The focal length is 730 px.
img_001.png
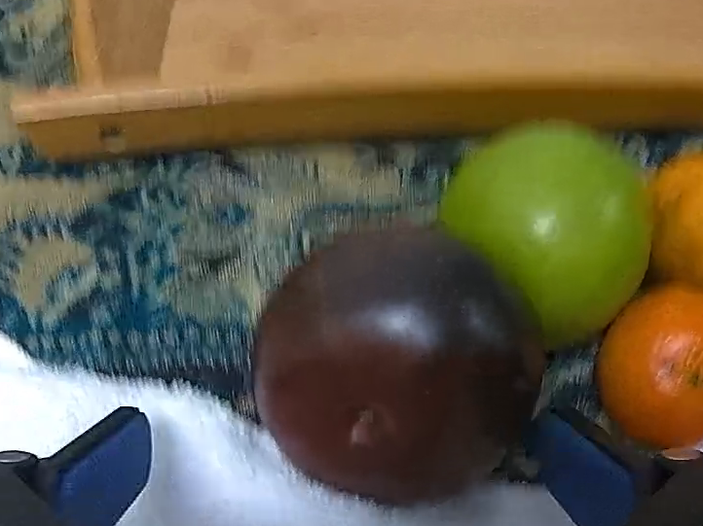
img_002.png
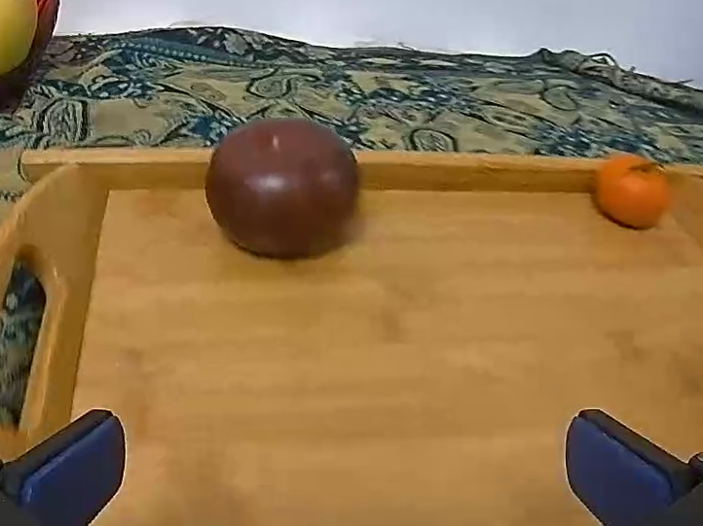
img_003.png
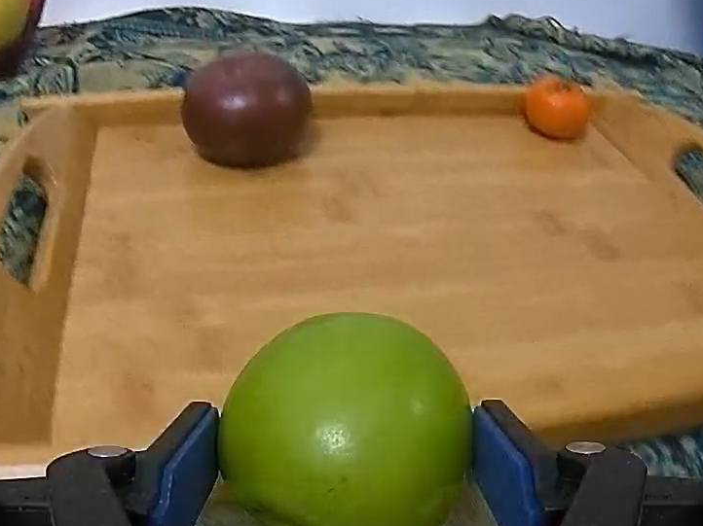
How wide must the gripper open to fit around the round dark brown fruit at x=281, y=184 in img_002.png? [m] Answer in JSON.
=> {"estimate_m": 0.065}
